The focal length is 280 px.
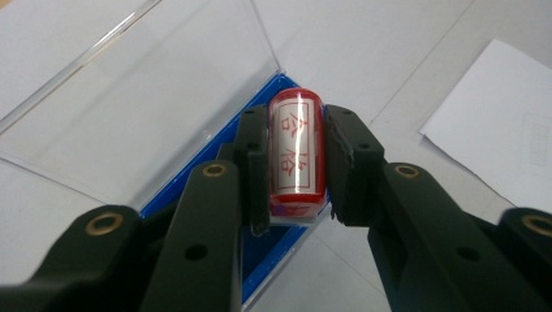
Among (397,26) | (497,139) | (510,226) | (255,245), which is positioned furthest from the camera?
(397,26)

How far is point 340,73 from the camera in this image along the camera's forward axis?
0.211m

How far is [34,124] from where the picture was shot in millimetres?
205

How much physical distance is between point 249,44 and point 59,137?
0.509ft

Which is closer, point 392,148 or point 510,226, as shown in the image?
point 510,226

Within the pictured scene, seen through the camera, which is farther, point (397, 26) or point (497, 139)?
point (397, 26)

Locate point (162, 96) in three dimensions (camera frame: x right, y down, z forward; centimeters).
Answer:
(-8.5, -4.4, 21.0)

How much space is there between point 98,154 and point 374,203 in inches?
7.59

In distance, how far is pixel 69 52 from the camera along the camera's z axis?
0.728 ft

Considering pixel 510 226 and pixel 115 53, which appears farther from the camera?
pixel 115 53

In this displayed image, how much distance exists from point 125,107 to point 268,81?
0.109 meters

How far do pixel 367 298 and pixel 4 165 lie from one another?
0.260m

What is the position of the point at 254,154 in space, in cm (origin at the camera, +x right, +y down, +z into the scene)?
(-0.6, -0.1, 8.3)

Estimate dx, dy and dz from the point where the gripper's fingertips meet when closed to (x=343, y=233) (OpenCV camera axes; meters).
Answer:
(0.038, 0.054, 0.073)

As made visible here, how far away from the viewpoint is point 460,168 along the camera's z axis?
18.9 cm

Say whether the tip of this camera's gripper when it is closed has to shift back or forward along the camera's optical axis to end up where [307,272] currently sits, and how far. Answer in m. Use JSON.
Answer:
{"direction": "forward", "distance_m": 0.067}

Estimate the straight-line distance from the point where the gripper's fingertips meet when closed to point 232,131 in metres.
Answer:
0.083

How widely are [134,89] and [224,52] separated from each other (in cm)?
7.3

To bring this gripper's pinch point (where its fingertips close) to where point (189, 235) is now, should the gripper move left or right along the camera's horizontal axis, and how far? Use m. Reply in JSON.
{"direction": "left", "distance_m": 0.022}

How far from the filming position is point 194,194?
7.0 cm

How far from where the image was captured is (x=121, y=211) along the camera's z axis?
0.217ft

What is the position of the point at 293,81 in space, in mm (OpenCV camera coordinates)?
(12, -51, 192)

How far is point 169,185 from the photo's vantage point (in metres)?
0.174

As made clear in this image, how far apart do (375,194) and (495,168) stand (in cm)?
15.6

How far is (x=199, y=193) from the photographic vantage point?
0.231 ft

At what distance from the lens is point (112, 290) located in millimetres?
52

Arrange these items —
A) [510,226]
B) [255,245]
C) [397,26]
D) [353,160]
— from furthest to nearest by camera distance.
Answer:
[397,26] > [255,245] > [353,160] > [510,226]
